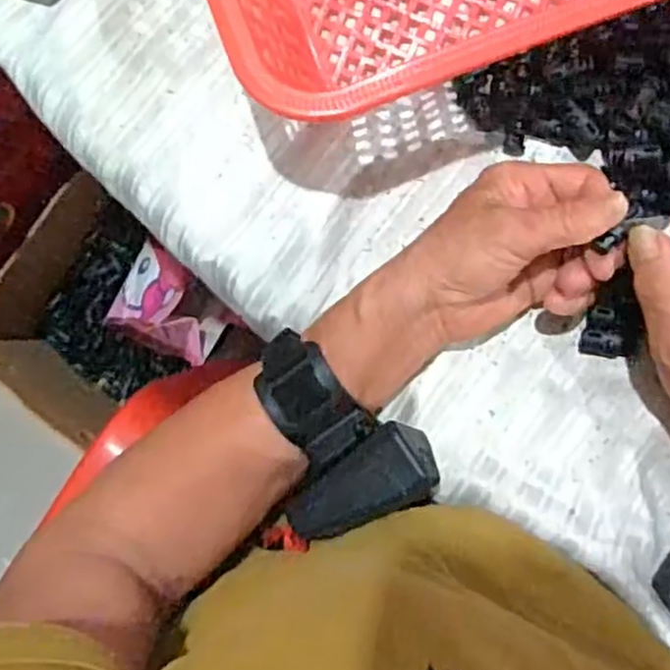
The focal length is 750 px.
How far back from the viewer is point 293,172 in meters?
0.394

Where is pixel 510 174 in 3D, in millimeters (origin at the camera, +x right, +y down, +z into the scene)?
(84, -78, 345)

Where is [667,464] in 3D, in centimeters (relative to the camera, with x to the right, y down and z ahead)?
(16.8, 6.3, 37.6)

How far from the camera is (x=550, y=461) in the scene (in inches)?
15.10

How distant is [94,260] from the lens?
2.813ft

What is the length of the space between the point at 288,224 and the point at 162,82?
10.7 centimetres

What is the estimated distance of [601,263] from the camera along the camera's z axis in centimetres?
33.2

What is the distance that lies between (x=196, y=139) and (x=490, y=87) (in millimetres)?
161

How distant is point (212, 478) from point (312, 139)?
179 millimetres

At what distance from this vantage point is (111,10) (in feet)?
1.322

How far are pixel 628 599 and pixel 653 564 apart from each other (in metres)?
0.027

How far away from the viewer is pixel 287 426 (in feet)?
1.191

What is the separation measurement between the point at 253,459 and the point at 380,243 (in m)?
0.126

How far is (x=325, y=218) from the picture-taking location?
0.389 metres

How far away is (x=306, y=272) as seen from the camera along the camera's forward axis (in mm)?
393

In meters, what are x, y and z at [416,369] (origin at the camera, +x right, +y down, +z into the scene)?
(0.042, 0.015, 0.377)

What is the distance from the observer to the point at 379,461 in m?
0.355
